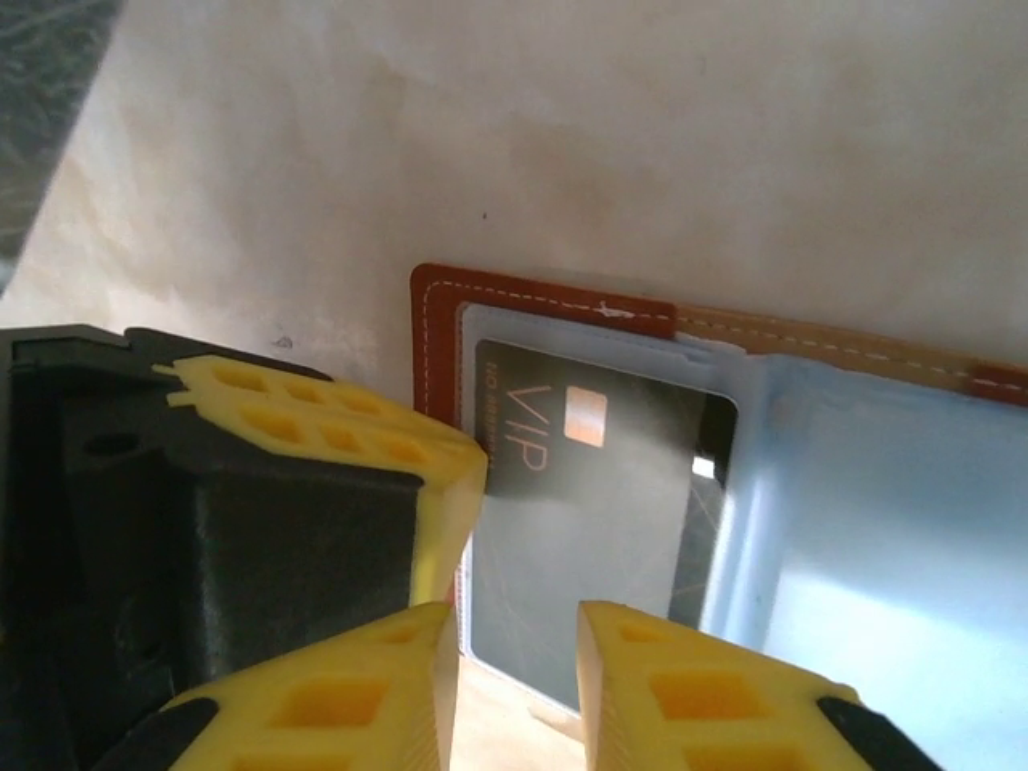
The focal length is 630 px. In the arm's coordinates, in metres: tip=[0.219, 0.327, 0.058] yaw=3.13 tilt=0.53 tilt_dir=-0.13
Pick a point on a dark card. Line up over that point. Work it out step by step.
Dark card: at (603, 513)
Going straight down, the gripper lands at: (610, 513)
Error right in the image ~ -0.001 m
Error up in the image ~ 0.000 m
Image right, in the arm's axes = (cos(yaw), sin(yaw)) = (cos(3.13), sin(3.13)) = (-1.000, 0.012)
Image up, in the arm's axes = (-sin(yaw), cos(yaw)) = (-0.012, -1.000)
Move = error right * image right + error up * image up = -0.001 * (-1.000, 0.012) + 0.000 * (-0.012, -1.000) = (0.001, 0.000) m
Goal = tip + move = (0.219, 0.327) + (0.001, 0.000) = (0.220, 0.327) m
Length of the move = sqrt(0.001**2 + 0.000**2) = 0.001 m
Lined up before the move (within 0.02 m)? 0.001 < 0.02, so yes
